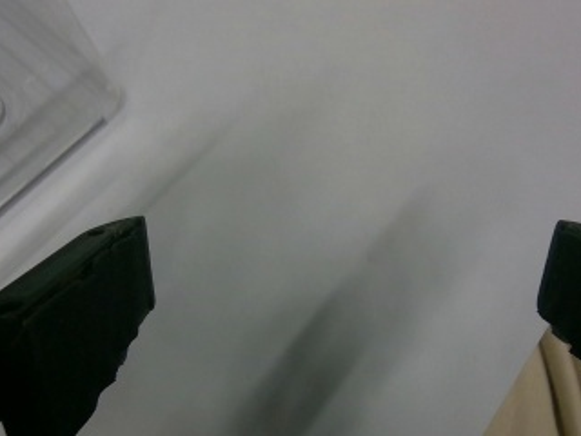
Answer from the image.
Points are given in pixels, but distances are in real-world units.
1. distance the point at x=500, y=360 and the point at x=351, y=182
9 cm
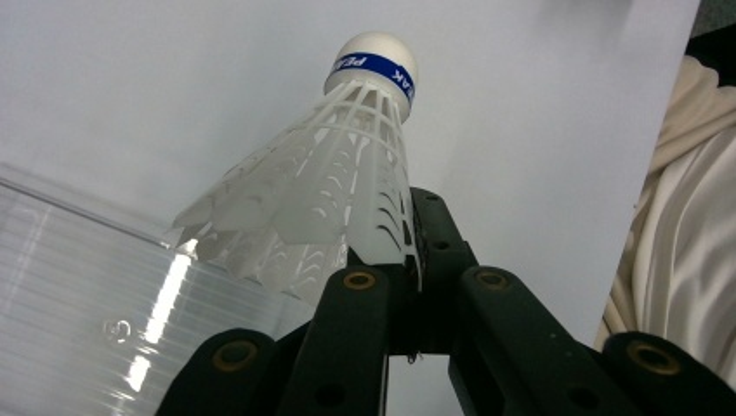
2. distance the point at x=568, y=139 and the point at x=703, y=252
15 cm
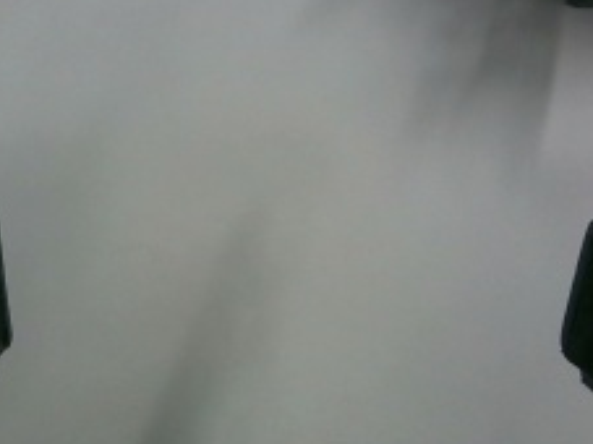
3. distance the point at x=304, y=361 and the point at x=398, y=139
11 cm
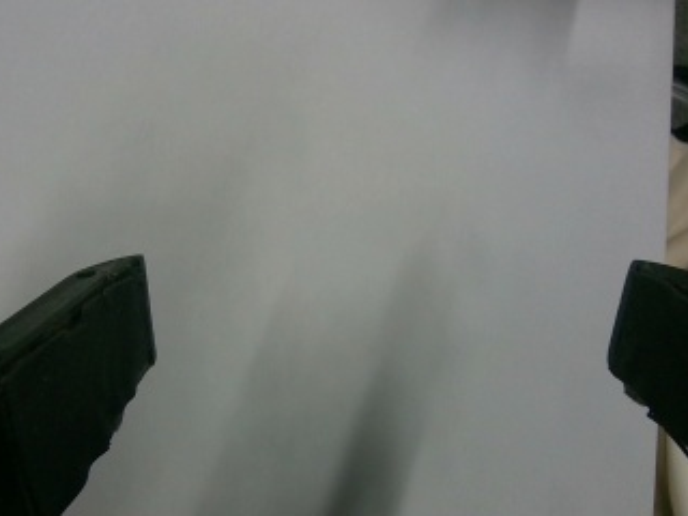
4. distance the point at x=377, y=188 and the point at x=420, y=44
8 cm
